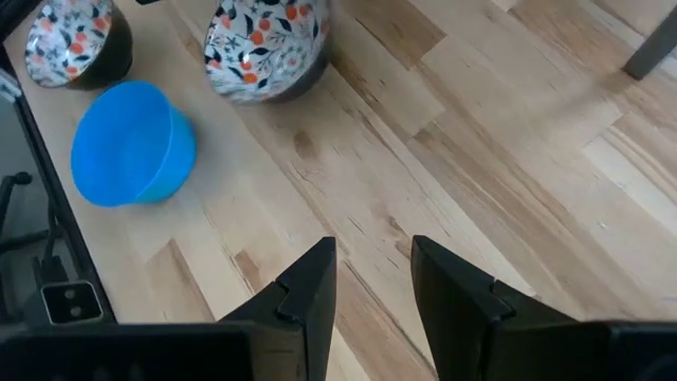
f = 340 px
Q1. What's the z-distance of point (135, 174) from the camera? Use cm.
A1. 35.9

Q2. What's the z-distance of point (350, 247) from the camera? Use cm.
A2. 27.9

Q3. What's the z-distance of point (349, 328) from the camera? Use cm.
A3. 26.7

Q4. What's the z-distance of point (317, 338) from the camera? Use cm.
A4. 7.1

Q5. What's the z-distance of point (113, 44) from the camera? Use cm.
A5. 34.3

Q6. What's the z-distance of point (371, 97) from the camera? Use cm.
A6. 29.9

